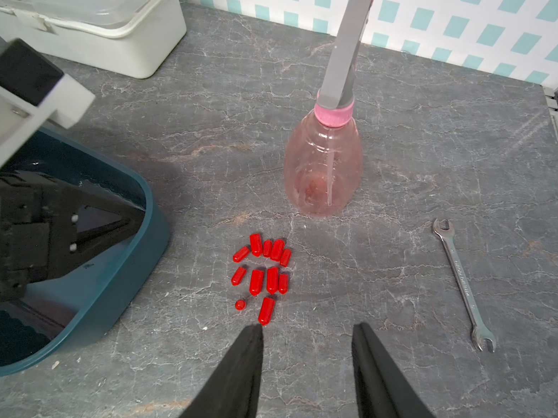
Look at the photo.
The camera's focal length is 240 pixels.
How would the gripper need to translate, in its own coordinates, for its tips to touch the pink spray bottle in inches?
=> 0.5 in to the right / 0.9 in up / 6.0 in forward
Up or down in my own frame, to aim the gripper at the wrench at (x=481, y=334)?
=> down
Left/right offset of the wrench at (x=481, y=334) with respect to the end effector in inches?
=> 7.0 in to the right
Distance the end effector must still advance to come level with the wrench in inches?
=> 4.1 in
